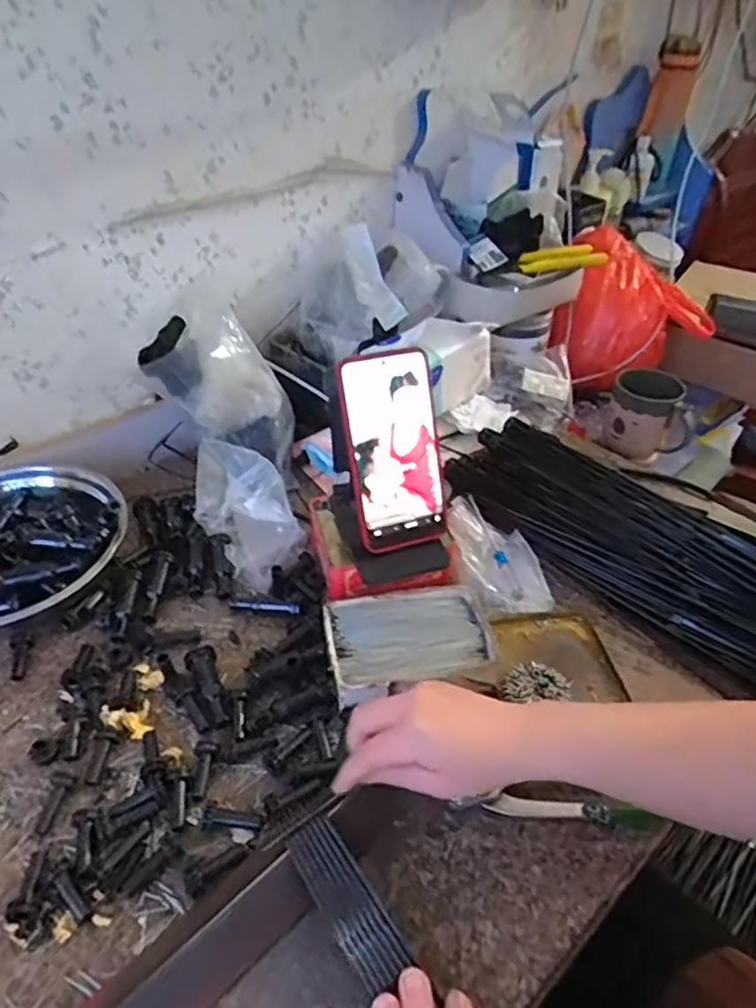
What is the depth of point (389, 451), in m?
0.508
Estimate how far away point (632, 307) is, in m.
0.829
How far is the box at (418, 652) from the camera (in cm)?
49.8
